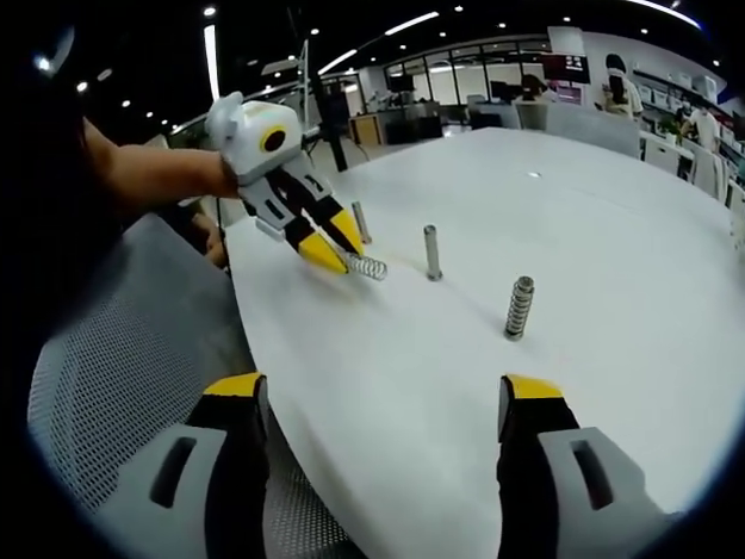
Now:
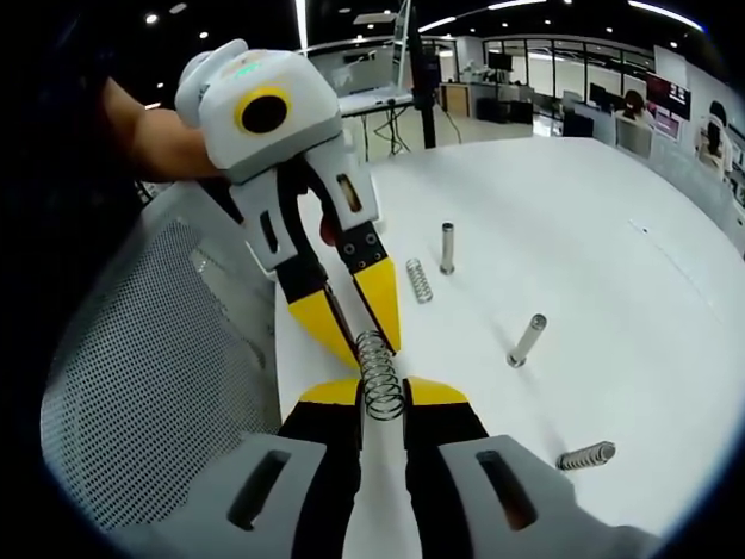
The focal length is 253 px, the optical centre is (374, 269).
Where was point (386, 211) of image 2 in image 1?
hidden
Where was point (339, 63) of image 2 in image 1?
hidden
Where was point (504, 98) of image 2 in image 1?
[411, 117]
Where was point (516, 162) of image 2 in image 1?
[417, 161]
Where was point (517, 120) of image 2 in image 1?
[428, 136]
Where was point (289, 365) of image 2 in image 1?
[255, 333]
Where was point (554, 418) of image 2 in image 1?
[484, 301]
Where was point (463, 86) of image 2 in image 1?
[370, 116]
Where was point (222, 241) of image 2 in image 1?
[185, 259]
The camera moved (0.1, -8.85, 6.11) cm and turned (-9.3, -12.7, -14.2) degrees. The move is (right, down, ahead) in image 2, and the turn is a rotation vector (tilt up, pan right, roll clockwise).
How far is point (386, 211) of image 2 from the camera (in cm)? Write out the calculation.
In image 1: hidden, so can't triangulate
Estimated depth ≈ 37.8 cm
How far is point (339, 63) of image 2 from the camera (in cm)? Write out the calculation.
In image 1: hidden, so can't triangulate
Estimated depth ≈ 363.2 cm
